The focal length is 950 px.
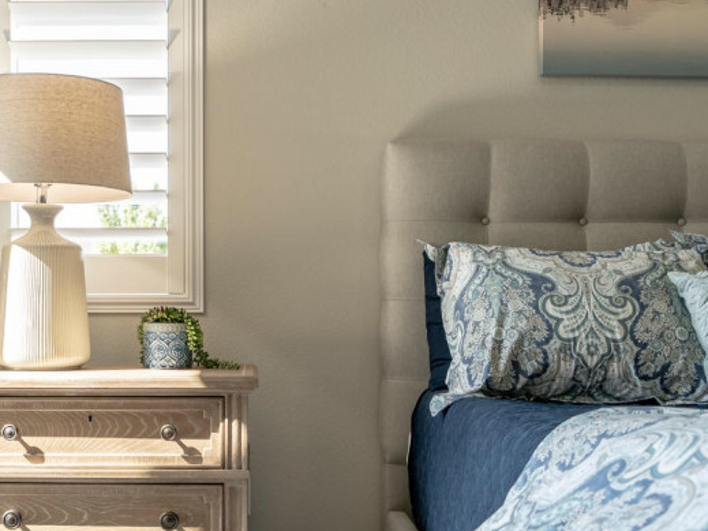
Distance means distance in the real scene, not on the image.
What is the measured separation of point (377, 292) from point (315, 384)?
0.29m

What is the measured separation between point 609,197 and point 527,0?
573mm

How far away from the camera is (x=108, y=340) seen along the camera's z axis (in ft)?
8.06

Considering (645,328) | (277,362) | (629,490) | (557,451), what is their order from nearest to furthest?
(629,490) < (557,451) < (645,328) < (277,362)

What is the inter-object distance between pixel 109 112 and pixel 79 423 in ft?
2.26

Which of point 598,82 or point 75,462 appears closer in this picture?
point 75,462

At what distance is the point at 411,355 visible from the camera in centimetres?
244

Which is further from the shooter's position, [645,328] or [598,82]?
[598,82]

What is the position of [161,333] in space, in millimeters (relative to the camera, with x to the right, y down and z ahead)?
(-433, 153, 2110)

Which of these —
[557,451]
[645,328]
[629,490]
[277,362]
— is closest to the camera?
[629,490]

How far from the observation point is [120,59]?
2494 millimetres

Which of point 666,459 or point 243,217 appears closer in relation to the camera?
point 666,459

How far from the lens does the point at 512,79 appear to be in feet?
8.64

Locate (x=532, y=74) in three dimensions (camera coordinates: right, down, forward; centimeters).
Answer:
(46, -50, 265)

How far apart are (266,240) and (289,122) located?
32 cm

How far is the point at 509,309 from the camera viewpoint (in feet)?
6.84

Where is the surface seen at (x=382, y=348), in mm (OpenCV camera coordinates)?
(72, 218, 2501)

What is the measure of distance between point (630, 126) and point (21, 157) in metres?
1.60

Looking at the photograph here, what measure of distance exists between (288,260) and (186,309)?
0.30 metres

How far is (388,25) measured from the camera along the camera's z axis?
102 inches

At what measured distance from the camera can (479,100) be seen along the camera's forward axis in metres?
2.62

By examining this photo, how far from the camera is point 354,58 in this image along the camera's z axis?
258cm

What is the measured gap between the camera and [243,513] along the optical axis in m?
1.98
